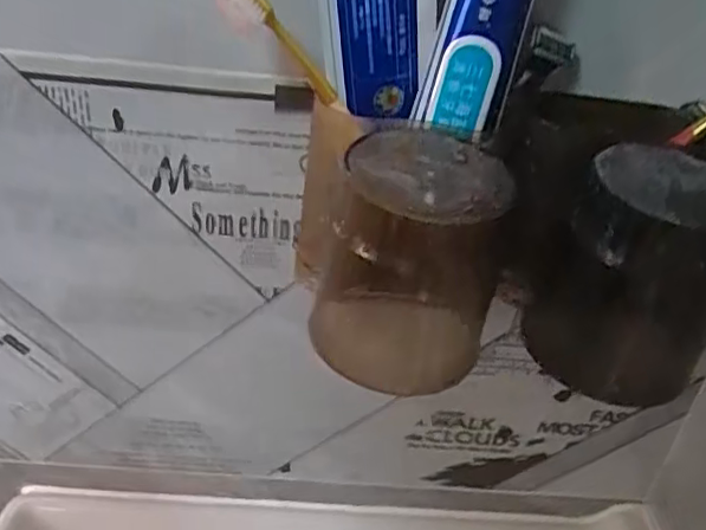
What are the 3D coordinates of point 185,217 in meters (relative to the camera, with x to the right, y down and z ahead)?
(-0.097, -0.028, 0.400)

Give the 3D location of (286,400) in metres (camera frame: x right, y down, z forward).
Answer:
(-0.045, 0.092, 0.474)

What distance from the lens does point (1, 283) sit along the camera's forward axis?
1.392 ft

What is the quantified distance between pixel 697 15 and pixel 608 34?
6.4 cm

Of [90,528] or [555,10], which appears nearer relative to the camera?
[555,10]

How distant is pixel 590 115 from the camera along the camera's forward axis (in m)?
0.357

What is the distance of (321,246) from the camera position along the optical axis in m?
0.352

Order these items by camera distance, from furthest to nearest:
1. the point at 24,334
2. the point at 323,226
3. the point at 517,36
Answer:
the point at 24,334
the point at 323,226
the point at 517,36

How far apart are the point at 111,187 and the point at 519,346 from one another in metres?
0.269

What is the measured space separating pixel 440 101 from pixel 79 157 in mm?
197

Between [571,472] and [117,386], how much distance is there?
332mm

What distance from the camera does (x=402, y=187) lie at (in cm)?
27.1

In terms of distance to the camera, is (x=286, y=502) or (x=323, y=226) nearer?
(x=323, y=226)

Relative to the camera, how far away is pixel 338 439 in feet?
1.633

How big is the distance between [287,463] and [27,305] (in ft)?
0.693

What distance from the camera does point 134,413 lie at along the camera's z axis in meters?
0.483

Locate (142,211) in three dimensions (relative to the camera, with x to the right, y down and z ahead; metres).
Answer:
(-0.121, -0.031, 0.398)

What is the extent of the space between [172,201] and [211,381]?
0.133 m

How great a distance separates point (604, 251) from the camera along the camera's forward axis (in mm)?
286

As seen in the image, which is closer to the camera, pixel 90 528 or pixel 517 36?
pixel 517 36

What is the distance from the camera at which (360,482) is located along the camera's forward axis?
0.521 m

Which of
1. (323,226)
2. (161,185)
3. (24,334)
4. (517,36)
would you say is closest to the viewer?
(517,36)

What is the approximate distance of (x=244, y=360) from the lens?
45.1cm
